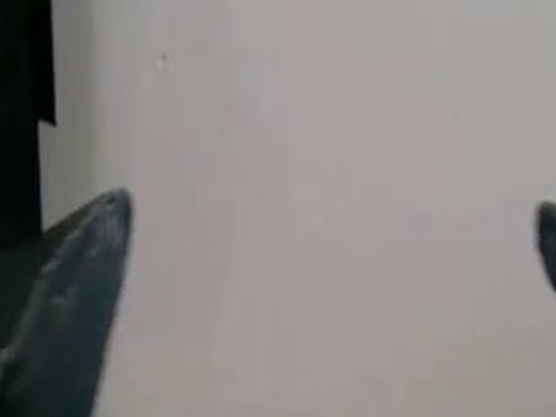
Measured from the camera, pixel (67, 162) is 44.1 cm away.
The direct distance between pixel (383, 128) and pixel (286, 395) works out to 19.3 cm.
Pixel (286, 395) has a depth from the camera of 48.9 cm.
Looking through the camera, pixel (198, 131) is about 43.0 cm away.
The distance between the lens and pixel (38, 211) is 40.9 cm.
